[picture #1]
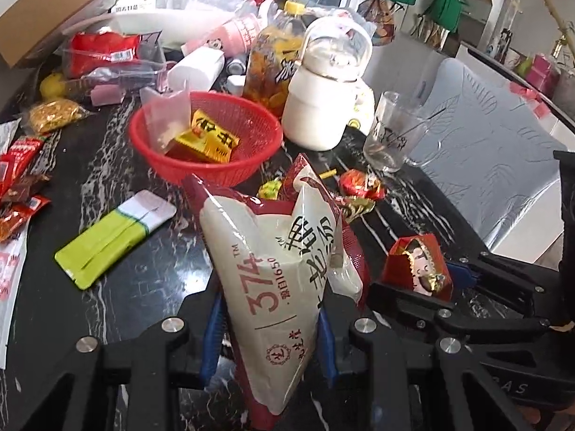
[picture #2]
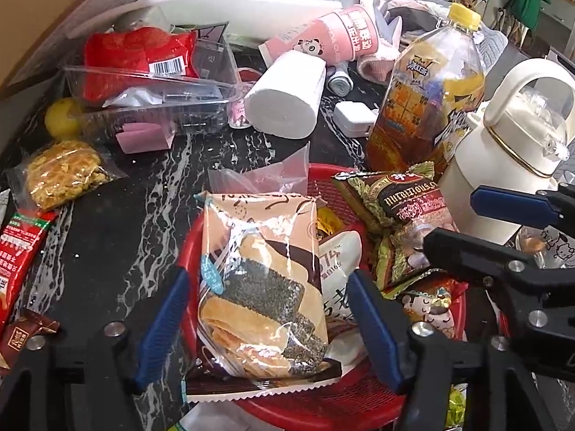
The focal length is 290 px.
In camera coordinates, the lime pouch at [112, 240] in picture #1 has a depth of 23.7cm.
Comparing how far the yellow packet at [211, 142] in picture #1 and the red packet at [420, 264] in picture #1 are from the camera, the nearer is the red packet.
